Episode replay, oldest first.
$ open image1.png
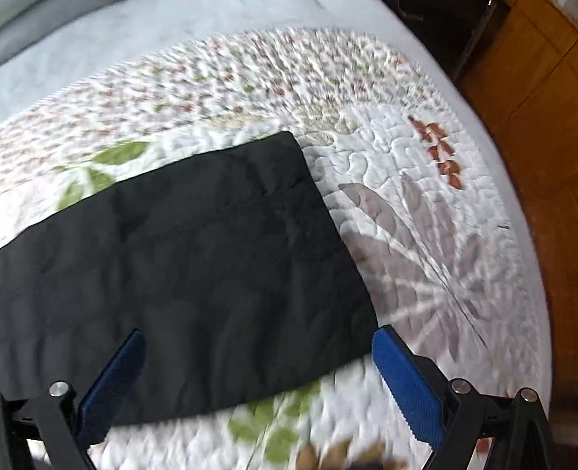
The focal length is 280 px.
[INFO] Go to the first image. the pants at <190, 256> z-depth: 19.3cm
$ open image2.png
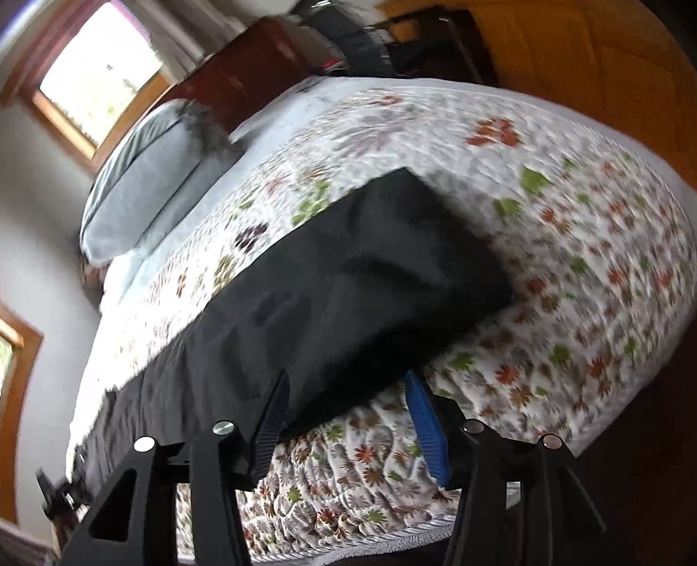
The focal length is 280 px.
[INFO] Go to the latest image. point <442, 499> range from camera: 12.5cm
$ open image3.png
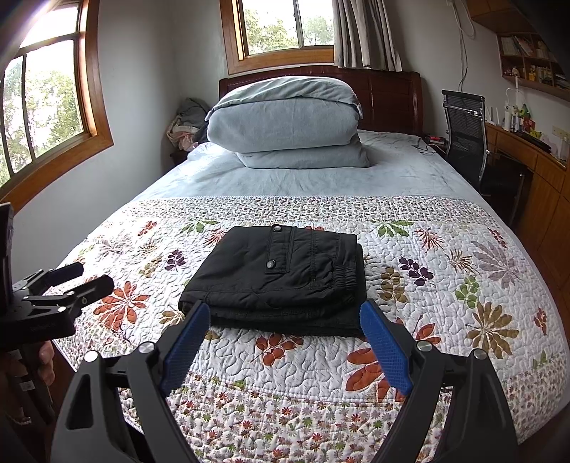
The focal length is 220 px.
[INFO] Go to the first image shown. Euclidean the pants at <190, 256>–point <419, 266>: 18.2cm
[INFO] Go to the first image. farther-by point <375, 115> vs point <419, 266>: 5.3cm
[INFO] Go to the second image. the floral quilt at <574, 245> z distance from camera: 14.7cm
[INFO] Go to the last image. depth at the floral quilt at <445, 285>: 36.4cm
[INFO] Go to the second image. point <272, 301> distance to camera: 24.5cm
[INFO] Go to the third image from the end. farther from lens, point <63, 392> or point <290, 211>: point <290, 211>
